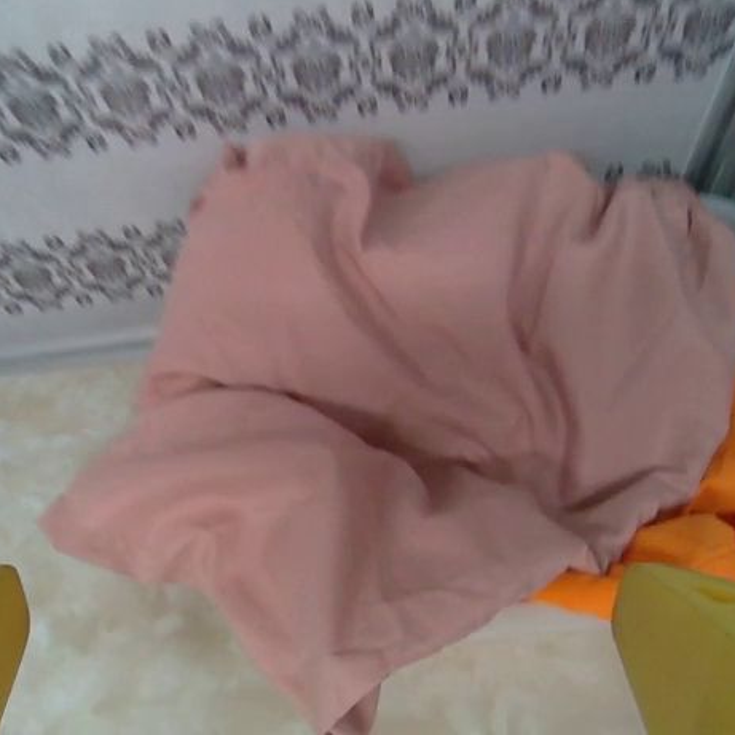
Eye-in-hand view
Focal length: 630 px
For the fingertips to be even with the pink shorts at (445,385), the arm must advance 21.4 cm.
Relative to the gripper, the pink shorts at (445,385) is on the right.
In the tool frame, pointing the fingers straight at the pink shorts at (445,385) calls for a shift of 6.6 cm to the right and 7.9 cm down.
